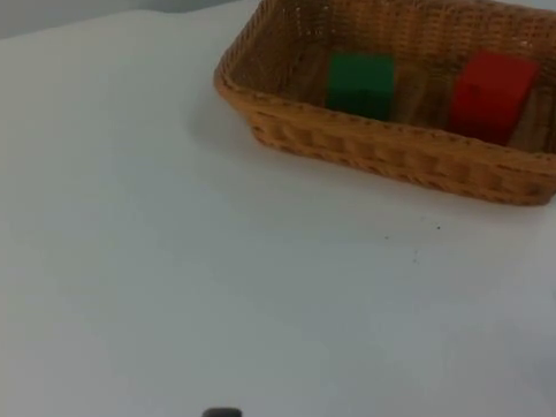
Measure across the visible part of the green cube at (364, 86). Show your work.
True size ≈ 5.0 cm
Endpoints: (327, 83), (393, 89)
Size in the image = √((393 - 327)² + (89 - 83)²) = 66 px
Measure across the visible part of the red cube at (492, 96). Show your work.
True size ≈ 5.1 cm
Endpoints: (455, 86), (522, 105)
Size in the image = √((522 - 455)² + (105 - 86)²) = 70 px
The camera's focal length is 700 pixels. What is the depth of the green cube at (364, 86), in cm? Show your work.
Distance from the camera = focal length · true size / size in the image = 700 · 5.0 / 66 = 53.0 cm
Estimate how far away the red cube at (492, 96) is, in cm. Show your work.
Distance from the camera = focal length · true size / size in the image = 700 · 5.1 / 70 = 51.0 cm
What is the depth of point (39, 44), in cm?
70.9
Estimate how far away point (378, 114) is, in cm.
55.2
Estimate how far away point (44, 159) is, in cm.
59.8
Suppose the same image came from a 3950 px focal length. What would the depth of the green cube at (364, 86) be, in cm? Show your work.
Distance from the camera = focal length · true size / size in the image = 3950 · 5.0 / 66 = 299.2 cm
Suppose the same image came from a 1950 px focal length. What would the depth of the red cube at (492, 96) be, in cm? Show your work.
Distance from the camera = focal length · true size / size in the image = 1950 · 5.1 / 70 = 142.1 cm
